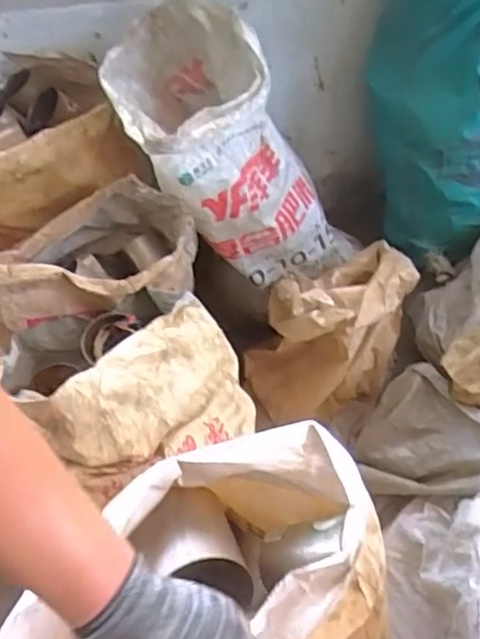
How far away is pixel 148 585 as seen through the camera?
41.8cm

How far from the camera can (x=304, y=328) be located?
47.08 inches

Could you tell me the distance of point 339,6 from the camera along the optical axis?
1.355 m

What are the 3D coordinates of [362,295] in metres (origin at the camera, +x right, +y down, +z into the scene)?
(0.242, -0.047, 1.194)

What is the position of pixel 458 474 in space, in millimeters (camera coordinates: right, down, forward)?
(396, 282, 1066)

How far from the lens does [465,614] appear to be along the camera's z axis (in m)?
0.858

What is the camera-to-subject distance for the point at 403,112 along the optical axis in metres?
1.367

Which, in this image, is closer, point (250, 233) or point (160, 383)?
point (160, 383)

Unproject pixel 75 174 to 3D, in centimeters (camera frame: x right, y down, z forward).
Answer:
(-28.9, -25.8, 113.3)

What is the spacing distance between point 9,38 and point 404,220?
1.013m

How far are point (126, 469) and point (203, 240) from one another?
0.529m

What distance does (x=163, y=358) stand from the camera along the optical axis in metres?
0.829

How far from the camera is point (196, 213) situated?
3.621 feet

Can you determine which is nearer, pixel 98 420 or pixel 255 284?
pixel 98 420

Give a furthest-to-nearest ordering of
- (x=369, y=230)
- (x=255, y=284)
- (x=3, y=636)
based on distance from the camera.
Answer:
(x=369, y=230)
(x=255, y=284)
(x=3, y=636)

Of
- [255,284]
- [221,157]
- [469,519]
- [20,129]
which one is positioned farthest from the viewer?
[255,284]

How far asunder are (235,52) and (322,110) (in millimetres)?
356

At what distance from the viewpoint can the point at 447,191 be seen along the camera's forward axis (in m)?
1.454

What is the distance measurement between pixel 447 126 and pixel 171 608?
1.214 meters

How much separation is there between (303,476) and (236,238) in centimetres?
57.4

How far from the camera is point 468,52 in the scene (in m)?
1.240

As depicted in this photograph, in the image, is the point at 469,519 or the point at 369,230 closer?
the point at 469,519

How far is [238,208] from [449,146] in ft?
1.857
